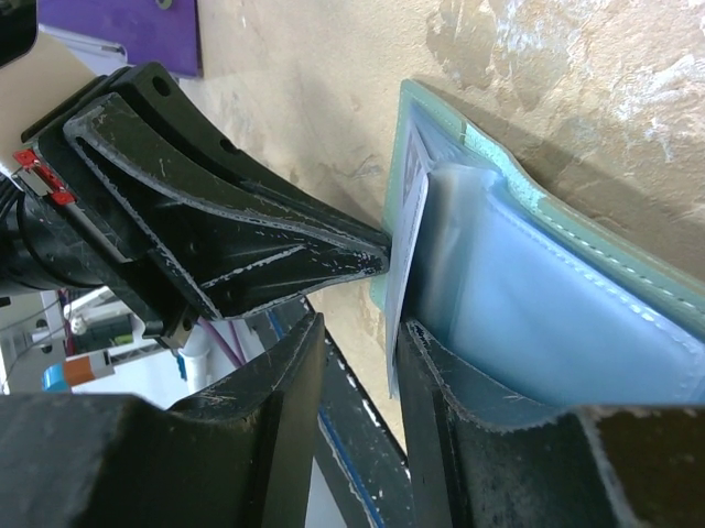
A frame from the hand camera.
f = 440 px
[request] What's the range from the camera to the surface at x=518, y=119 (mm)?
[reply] roughly 125 millimeters
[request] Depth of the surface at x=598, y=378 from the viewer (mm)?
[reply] roughly 96 millimeters
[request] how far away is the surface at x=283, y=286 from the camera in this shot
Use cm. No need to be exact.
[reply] roughly 20 centimeters
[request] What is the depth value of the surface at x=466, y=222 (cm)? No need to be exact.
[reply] roughly 12 centimeters
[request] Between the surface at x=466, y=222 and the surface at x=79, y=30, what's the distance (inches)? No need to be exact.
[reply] roughly 17 inches
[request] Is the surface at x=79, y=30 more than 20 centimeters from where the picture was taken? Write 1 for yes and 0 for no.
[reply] 1
